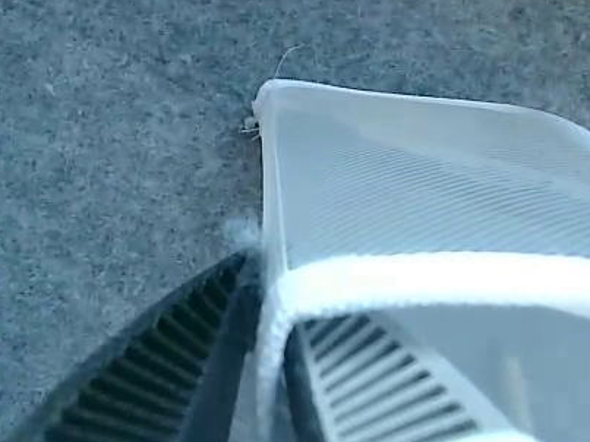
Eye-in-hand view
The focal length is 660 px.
So how far is the surface at (494, 65) from the surface at (315, 22) in centimetres? Just the number.
8

Find the distance between the surface at (456, 126) and the camera. In centimetres, please. Just the number.
28

Is the surface at (126, 373) farther from the camera than the surface at (494, 65), or is it the other way around?
surface at (494, 65)

Guess how far the surface at (315, 22) is from the lens. In centimetres, please. Just the number.
29

Judging from the image, how far is the surface at (126, 373) from the surface at (514, 111) in centimetres? Just the number.
24

Distance of the surface at (18, 233) from the lens in centimetres? Just the number.
28

Between the surface at (514, 111) and the surface at (390, 357), which is nearer the lens?
surface at (390, 357)

